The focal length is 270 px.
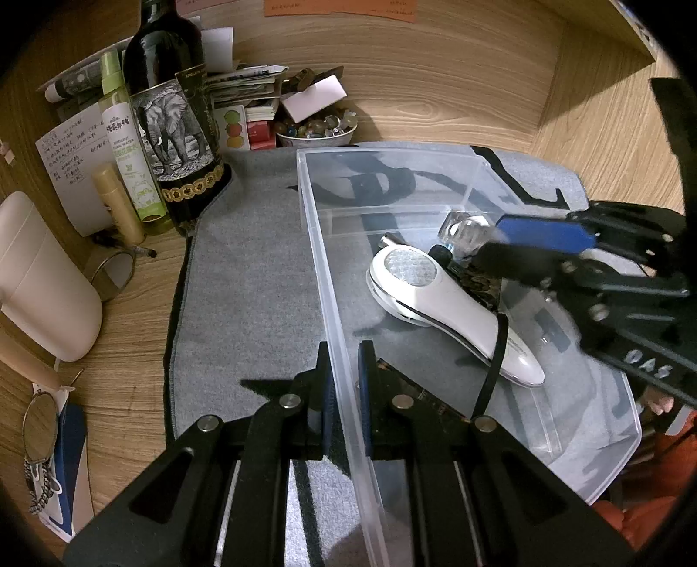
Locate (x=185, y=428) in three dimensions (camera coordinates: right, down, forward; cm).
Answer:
(-10.5, 9.4, 13.0)

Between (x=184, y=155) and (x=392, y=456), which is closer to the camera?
(x=392, y=456)

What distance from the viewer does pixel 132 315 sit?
0.183 metres

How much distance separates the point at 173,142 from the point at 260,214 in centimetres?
11.0

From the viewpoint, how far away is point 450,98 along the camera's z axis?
1.136 feet

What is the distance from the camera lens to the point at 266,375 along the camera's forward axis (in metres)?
0.156

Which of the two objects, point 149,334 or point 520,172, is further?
point 520,172

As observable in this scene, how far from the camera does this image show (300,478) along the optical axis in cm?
11.8

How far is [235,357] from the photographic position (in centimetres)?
16.2

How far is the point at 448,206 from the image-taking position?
0.780 feet

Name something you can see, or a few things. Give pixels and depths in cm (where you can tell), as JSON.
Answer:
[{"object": "green spray bottle", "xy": [126, 144]}, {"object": "cream mug", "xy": [39, 279]}, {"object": "hand mirror", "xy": [42, 428]}, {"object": "clear plastic bin", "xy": [436, 157]}, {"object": "wine bottle", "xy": [174, 114], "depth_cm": 13.9}]

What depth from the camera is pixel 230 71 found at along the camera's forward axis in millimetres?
197

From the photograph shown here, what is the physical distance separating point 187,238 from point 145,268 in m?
0.056

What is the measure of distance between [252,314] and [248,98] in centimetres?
21.3

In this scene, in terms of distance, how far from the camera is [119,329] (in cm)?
17.3

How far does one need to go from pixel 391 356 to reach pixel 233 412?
4.22 inches

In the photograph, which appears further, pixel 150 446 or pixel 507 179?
pixel 507 179

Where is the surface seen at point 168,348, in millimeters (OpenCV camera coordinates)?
(-138, 51, 168)
